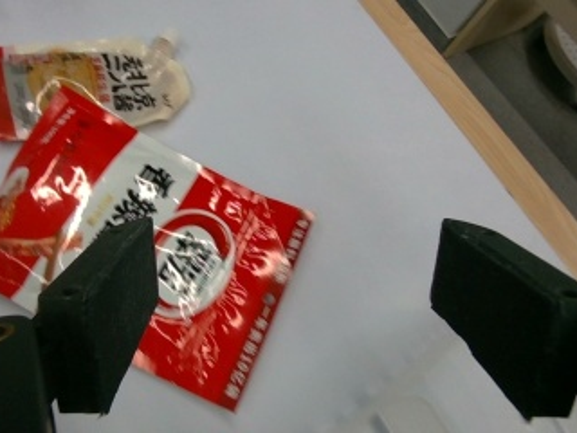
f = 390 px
Q: The surface at (480,341): more than 5 inches from the lens or not? Answer yes or no.
A: no
Q: does the surface at (554,332) sit closer to the lens than the surface at (114,138) does
Answer yes or no.
A: yes
Q: Say the depth of the surface at (321,148). Answer in inches.
A: The photo places the surface at (321,148) at a depth of 14.5 inches.
Q: Of the surface at (455,116) and the surface at (45,157), which is a longer way from the camera?
A: Depth comparison of the surface at (455,116) and the surface at (45,157): the farther is the surface at (455,116).
